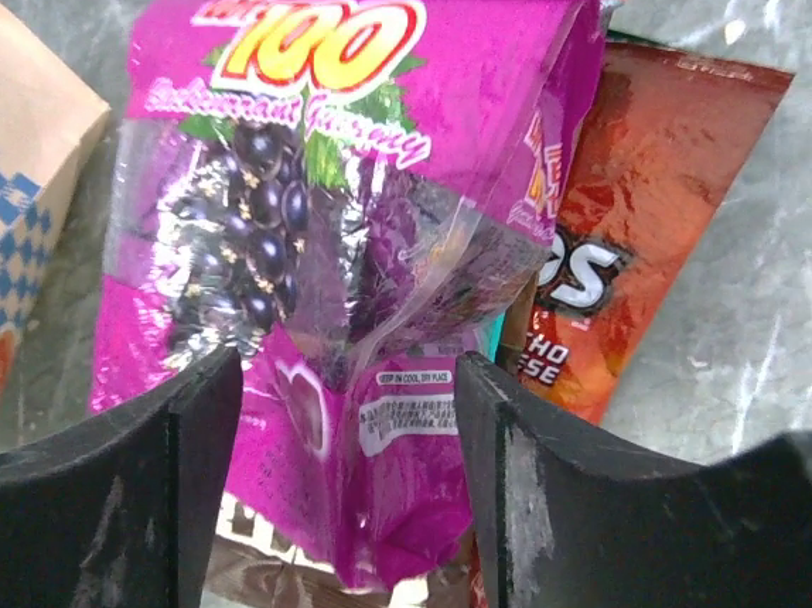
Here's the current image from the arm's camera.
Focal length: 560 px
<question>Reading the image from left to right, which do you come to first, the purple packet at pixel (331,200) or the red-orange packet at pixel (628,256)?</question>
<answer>The purple packet.</answer>
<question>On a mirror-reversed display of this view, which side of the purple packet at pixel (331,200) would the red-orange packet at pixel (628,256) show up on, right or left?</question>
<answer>Left.</answer>
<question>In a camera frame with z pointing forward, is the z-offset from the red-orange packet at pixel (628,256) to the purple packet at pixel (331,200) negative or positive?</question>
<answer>Negative.</answer>
